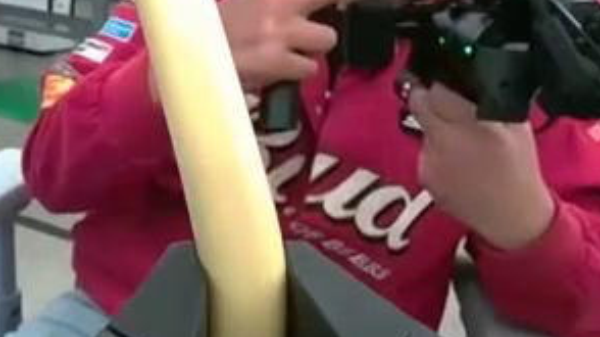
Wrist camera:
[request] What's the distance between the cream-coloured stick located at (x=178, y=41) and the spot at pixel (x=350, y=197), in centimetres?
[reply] About 58.2 centimetres apart.
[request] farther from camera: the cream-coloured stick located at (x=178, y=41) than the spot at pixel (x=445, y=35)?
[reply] No
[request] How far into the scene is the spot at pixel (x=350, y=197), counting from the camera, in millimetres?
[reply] It's about 665 millimetres away.
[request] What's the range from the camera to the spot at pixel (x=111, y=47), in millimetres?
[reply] The spot at pixel (x=111, y=47) sits about 706 millimetres away.
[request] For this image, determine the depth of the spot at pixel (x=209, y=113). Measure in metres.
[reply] Roughly 0.089 metres from the viewpoint.
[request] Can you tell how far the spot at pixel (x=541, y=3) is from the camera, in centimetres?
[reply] Around 44.3 centimetres.
